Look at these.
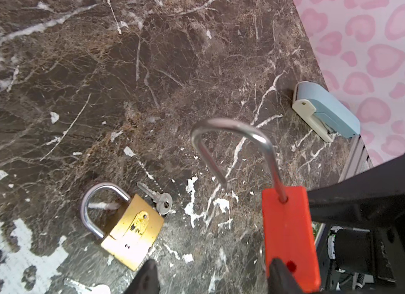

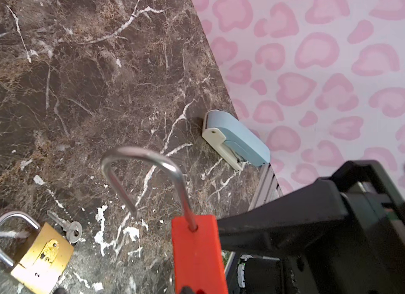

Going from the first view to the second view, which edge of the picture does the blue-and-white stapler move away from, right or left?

right

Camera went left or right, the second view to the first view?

left

